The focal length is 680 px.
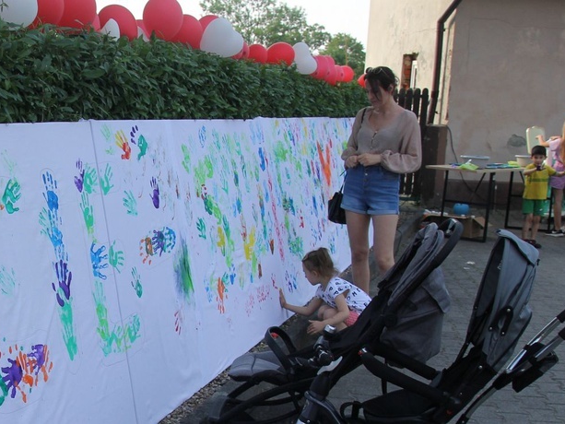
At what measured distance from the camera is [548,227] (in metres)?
11.2

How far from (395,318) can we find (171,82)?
91.1 inches

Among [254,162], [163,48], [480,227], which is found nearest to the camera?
[163,48]

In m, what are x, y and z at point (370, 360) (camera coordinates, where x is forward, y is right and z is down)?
(3.10, 0.40, 0.68)

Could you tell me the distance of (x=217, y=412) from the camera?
11.9ft

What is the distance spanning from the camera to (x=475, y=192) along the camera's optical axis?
1219 cm

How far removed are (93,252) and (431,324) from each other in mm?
1650

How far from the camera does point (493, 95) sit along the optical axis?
41.3 ft

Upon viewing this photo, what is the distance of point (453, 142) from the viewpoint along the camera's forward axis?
12.8 metres

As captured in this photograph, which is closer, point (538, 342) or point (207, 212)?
point (538, 342)

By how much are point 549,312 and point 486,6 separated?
7.49m

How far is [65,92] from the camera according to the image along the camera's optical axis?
3296 millimetres

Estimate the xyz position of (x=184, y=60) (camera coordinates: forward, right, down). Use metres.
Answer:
(4.69, -0.67, -1.04)

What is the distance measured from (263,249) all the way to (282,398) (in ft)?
5.51

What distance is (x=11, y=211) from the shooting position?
9.09 ft

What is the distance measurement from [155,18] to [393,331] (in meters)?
3.31

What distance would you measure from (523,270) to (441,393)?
0.69 metres

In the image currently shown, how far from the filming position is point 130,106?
13.0 feet

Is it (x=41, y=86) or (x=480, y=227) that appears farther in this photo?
(x=480, y=227)

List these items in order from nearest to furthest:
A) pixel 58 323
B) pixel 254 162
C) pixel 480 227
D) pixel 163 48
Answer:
pixel 58 323 < pixel 163 48 < pixel 254 162 < pixel 480 227

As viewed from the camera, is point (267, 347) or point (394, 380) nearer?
point (394, 380)

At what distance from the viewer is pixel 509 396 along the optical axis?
4.64m

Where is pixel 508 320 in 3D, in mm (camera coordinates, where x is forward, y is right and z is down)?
(3089, 1027, 493)
